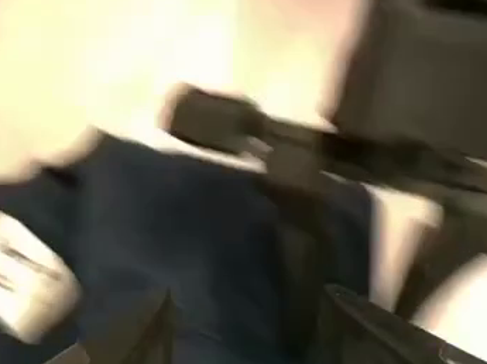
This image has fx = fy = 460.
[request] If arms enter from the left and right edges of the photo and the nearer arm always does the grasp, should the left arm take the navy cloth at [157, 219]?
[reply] yes
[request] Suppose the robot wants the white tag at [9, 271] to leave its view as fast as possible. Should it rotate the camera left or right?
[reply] right
